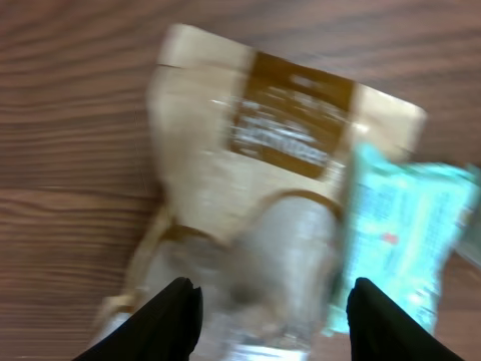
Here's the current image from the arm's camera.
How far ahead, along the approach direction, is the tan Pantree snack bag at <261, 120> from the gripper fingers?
101 millimetres.
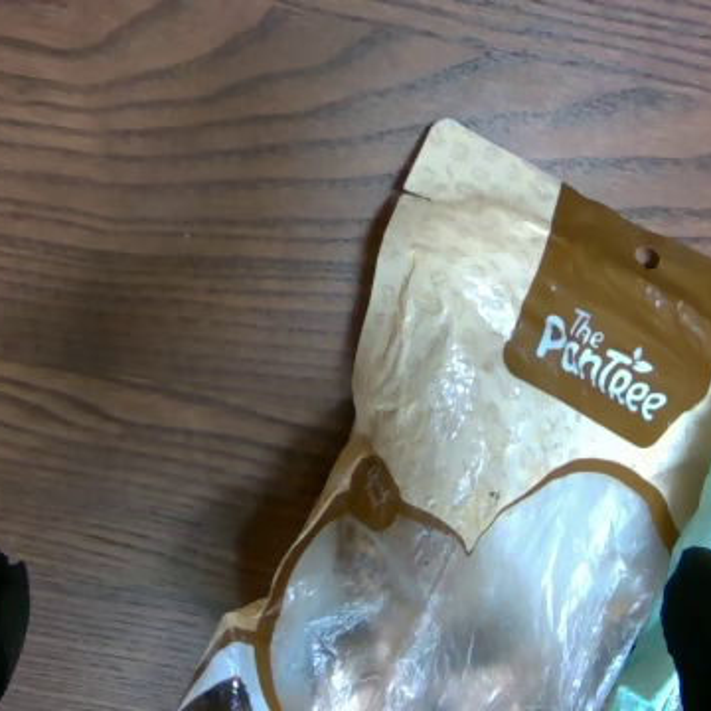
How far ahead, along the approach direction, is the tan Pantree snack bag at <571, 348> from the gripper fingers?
94 millimetres.
